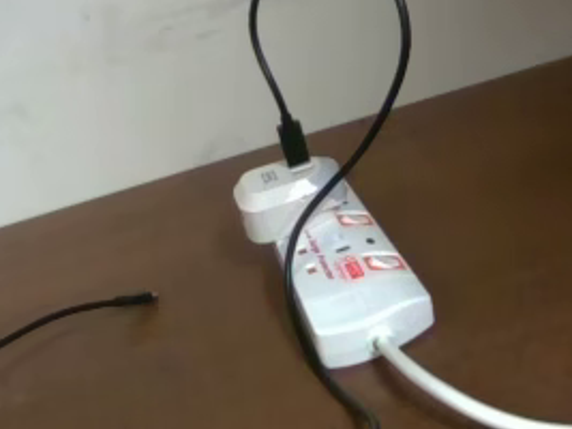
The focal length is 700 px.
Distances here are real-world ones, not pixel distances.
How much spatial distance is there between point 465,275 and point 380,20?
28.7 cm

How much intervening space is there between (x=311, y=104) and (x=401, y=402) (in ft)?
1.154

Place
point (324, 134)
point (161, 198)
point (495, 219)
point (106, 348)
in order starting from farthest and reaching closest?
point (324, 134) → point (161, 198) → point (495, 219) → point (106, 348)

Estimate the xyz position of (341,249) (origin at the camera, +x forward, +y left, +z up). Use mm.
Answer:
(412, -32, -21)

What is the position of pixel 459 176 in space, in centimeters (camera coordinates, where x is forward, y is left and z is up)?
(51.2, -12.6, 2.7)

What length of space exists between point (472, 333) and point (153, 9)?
365mm

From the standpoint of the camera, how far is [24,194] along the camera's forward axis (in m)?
0.604

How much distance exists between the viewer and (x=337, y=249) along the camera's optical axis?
0.413 meters

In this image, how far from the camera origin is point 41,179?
0.602m

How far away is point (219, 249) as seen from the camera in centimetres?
49.5

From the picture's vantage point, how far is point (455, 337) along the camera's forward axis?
0.367m

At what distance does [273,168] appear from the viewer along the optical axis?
453 mm

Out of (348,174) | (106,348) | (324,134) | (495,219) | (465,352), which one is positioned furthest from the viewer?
(324,134)

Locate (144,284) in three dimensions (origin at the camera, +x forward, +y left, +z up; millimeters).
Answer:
(476, 98, -48)

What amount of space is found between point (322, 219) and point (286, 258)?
4.1cm

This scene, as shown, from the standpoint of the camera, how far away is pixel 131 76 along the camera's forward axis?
1.906ft

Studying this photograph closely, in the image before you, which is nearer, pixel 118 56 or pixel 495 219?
pixel 495 219

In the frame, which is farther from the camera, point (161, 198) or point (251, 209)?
point (161, 198)

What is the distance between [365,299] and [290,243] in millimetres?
70

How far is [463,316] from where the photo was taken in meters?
0.379

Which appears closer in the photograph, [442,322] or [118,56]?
[442,322]

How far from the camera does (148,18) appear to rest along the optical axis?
1.850 ft

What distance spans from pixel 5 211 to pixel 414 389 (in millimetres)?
419
